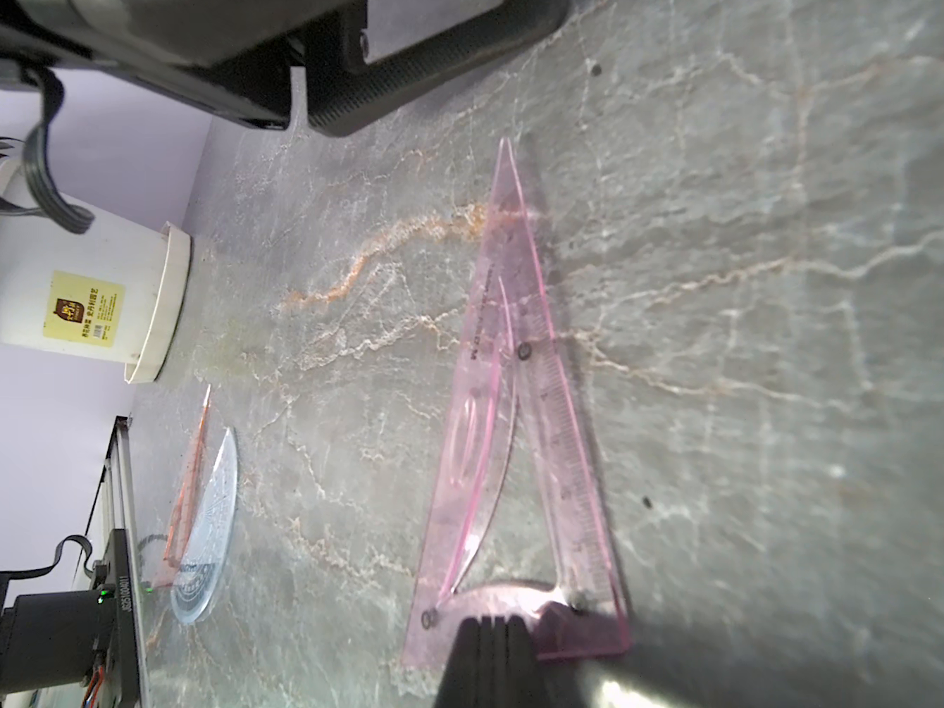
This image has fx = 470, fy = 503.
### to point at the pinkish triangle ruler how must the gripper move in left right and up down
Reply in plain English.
1.0 centimeters to the right and 2.9 centimeters up in the gripper's frame.

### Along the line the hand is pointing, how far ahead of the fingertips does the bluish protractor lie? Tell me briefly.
13.8 centimeters ahead.

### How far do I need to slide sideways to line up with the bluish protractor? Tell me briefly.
Maybe 15.3 centimeters to the left.

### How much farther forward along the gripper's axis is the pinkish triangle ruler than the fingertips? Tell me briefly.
Looks like 3.4 centimeters.

